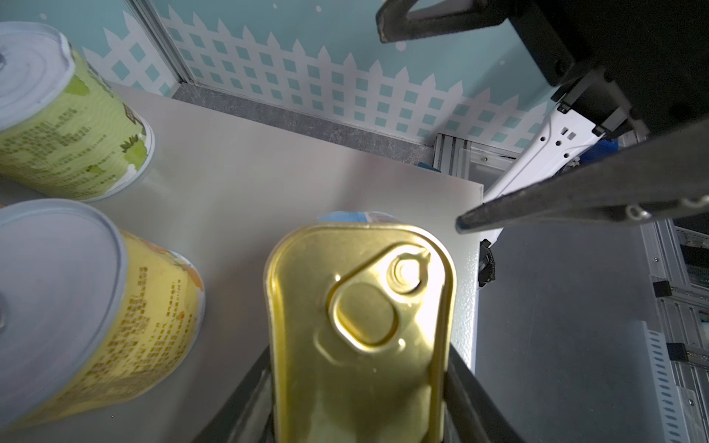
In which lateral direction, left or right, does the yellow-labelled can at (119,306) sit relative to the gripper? Left
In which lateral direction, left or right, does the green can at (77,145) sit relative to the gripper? Left
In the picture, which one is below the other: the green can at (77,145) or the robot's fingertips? The robot's fingertips
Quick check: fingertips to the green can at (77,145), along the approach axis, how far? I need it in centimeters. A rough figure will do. About 8 centimeters
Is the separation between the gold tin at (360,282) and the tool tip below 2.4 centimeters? No
